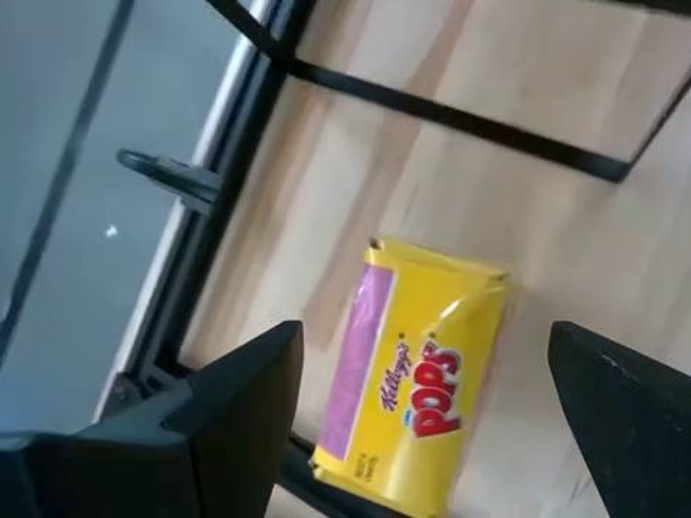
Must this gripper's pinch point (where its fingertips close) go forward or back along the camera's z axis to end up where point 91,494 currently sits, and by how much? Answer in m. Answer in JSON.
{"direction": "back", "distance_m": 0.064}

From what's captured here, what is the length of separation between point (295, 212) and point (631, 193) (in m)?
0.181

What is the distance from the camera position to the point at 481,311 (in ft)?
0.391

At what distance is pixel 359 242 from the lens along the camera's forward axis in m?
0.265

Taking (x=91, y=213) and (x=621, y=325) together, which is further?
(x=91, y=213)

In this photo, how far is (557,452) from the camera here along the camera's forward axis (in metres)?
0.214

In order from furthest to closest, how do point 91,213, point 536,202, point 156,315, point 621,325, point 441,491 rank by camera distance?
point 91,213 → point 156,315 → point 536,202 → point 621,325 → point 441,491

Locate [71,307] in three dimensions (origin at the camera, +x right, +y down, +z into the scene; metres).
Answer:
(-0.806, 0.143, 1.454)

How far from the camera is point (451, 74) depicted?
0.251m

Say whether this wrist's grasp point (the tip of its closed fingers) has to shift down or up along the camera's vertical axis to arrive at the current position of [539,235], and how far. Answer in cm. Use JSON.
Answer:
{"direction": "up", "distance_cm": 3.2}

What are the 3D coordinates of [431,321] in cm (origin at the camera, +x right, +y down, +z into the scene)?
(2.3, 1.6, 12.0)

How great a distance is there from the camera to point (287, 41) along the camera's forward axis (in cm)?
28.8

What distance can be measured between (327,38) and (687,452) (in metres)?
0.282

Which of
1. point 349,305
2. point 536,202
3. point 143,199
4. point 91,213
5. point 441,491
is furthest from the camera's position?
point 91,213

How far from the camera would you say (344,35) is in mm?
280

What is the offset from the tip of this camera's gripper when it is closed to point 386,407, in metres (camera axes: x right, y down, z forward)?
(-0.010, 0.020, 0.015)

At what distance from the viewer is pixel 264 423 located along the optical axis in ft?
0.274

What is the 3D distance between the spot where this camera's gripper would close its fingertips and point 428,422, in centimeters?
2.6

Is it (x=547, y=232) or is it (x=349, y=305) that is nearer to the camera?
(x=547, y=232)

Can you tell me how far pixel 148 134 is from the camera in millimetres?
1397

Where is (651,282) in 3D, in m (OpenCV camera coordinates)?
(0.143, 0.011, 0.204)

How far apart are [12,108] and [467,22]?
1.929 meters

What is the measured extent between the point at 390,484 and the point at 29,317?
69.13 inches

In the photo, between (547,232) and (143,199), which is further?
(143,199)

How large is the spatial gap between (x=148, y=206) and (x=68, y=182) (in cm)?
44.0

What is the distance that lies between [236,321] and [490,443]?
16.3cm

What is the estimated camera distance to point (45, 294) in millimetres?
1545
